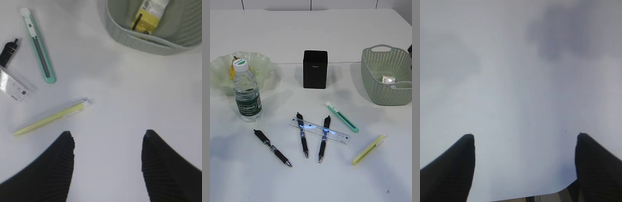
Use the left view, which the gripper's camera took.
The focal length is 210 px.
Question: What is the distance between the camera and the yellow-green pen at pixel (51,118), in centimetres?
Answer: 33.2 centimetres.

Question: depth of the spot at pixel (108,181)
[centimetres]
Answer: 34.7 centimetres.

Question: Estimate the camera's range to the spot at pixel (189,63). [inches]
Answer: 14.4 inches.

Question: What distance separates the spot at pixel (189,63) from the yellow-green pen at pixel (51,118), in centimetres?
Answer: 25.8 centimetres.

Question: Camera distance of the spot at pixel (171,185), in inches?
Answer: 2.9 inches.

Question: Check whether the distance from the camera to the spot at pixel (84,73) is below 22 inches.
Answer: Yes.

